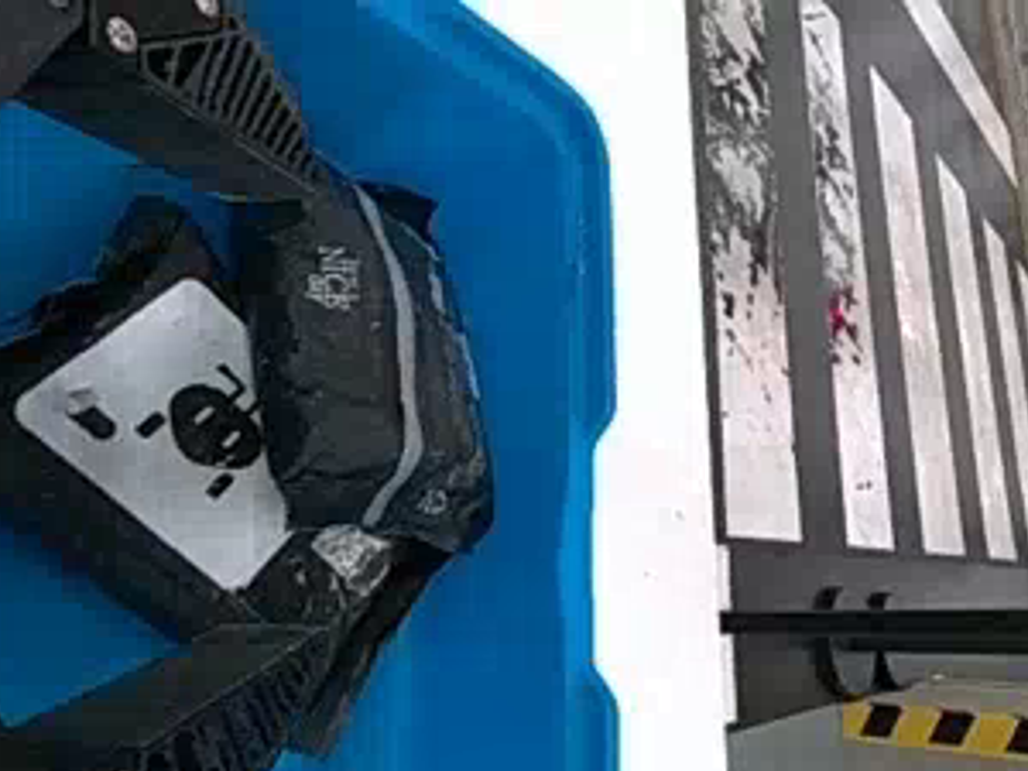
Would moving the white label at 142,412 left or right bring it to the horizontal centre of the image? Return JSON. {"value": "right"}
If the black package at 361,347 stays put, which way does the white label at 142,412 go to reach it, right or left? Return JSON. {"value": "right"}
